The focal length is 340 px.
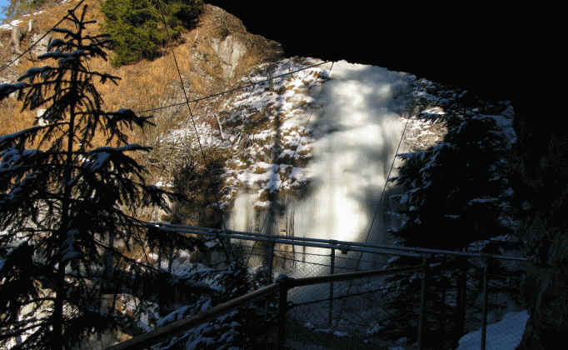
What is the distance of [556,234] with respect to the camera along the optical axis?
274cm

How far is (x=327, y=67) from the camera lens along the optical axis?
15.8 meters

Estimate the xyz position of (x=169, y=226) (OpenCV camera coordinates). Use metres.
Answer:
(-2.05, 0.92, 6.15)

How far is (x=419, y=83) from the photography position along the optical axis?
14.2 m

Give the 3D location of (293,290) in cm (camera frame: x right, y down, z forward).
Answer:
(14, 167, 498)

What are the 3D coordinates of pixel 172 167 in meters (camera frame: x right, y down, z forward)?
(-4.12, -0.29, 12.70)

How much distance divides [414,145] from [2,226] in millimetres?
10894

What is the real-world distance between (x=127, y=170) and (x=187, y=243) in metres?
0.99

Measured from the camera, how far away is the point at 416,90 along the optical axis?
1384 cm

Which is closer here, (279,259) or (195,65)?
(279,259)

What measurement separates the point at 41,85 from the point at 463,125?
16.9 feet

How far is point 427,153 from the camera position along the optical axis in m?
5.44

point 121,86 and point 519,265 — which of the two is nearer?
point 519,265

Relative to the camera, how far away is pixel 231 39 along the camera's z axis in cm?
1753

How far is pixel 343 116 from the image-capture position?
13.5 meters

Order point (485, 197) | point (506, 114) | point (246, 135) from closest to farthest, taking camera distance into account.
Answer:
point (485, 197)
point (506, 114)
point (246, 135)

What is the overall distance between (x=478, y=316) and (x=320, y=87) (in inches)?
429

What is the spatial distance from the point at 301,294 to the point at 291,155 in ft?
25.0

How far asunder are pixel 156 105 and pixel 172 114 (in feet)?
3.69

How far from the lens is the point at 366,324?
349cm

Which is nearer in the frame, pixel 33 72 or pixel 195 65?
pixel 33 72

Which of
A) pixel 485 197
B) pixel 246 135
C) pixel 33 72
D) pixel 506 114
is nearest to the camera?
pixel 33 72

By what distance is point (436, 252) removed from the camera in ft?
12.7
